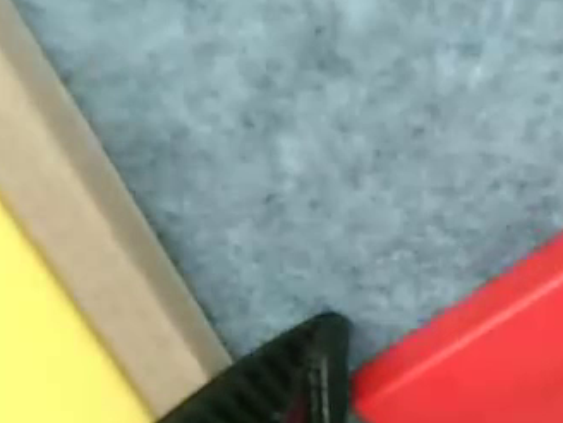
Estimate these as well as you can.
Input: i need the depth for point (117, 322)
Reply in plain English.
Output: Estimated at 10.6 centimetres.
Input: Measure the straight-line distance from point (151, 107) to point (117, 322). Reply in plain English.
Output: About 2.9 centimetres, straight-line.
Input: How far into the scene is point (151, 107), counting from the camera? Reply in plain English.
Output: 10.0 centimetres from the camera.
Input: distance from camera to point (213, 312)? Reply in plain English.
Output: Close to 11.6 centimetres.
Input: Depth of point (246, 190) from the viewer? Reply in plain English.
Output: Point (246, 190) sits about 10.5 centimetres away.
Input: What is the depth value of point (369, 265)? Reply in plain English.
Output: 11.0 centimetres or so.
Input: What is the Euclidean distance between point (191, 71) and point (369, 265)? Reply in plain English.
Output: It's about 3.6 centimetres.
